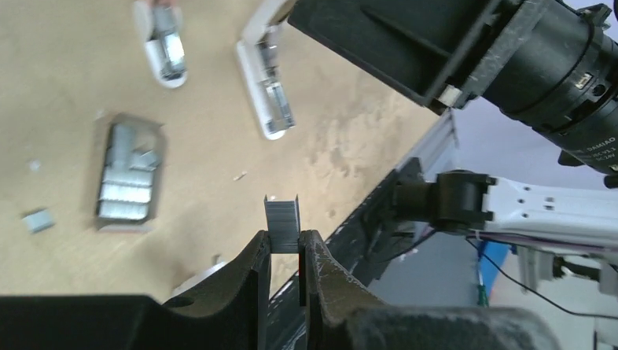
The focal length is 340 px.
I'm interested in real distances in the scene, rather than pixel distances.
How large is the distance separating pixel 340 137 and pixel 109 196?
298 mm

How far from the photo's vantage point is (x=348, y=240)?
473mm

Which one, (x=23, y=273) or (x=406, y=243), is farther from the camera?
(x=406, y=243)

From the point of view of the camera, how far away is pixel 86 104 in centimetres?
24.3

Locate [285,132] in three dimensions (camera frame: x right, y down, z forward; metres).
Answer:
(-0.027, -0.049, 0.389)

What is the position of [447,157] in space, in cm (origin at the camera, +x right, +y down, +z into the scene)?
(30.6, -3.8, 74.5)

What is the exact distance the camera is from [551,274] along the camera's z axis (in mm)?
1220

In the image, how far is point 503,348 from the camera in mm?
30

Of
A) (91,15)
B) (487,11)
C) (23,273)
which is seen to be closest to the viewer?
(487,11)

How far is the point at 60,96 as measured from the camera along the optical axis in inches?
9.08

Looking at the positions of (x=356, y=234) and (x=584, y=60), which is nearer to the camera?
(x=584, y=60)

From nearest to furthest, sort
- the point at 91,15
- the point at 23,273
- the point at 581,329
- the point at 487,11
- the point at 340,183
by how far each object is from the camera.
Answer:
the point at 487,11
the point at 23,273
the point at 91,15
the point at 340,183
the point at 581,329

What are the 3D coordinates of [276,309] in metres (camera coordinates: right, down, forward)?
(-0.037, 0.151, 0.376)

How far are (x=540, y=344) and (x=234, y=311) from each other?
0.168 feet

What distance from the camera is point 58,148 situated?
23.0 cm

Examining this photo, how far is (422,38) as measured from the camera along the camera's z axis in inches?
6.18

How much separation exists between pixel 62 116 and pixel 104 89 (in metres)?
0.035

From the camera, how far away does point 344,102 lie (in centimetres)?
47.1

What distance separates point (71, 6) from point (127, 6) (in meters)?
0.039

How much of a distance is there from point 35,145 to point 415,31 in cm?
24.4

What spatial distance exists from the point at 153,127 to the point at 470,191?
0.386 m

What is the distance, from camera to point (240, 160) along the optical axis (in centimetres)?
34.2

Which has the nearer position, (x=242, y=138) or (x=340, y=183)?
(x=242, y=138)
